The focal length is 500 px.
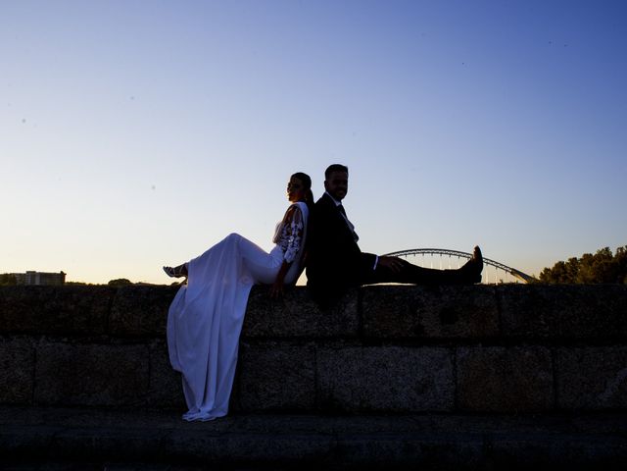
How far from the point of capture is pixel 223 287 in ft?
12.7

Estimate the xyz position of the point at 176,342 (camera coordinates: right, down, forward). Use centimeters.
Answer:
(-104, 82, 378)

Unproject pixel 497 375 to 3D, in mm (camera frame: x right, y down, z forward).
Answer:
(1359, 1033, 3672)

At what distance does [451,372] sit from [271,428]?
4.62 feet

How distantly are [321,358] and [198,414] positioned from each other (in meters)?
0.97

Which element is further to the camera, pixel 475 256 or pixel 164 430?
pixel 475 256

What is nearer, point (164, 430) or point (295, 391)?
point (164, 430)

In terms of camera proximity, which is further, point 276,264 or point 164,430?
point 276,264

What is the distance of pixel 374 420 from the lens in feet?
11.3

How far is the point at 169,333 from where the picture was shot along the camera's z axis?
380 cm

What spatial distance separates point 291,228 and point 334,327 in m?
0.94

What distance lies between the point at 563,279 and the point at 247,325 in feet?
239

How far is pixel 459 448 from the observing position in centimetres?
285

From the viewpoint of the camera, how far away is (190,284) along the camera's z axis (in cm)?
389

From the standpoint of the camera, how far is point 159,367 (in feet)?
12.7

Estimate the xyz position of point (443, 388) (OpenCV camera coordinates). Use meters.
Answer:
(0.97, 1.13, 3.70)

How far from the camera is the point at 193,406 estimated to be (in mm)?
3693

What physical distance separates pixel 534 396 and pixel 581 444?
0.82 m

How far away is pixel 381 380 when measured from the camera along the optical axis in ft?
12.2

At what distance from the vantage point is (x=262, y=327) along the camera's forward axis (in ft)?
12.6

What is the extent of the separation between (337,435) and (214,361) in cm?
114
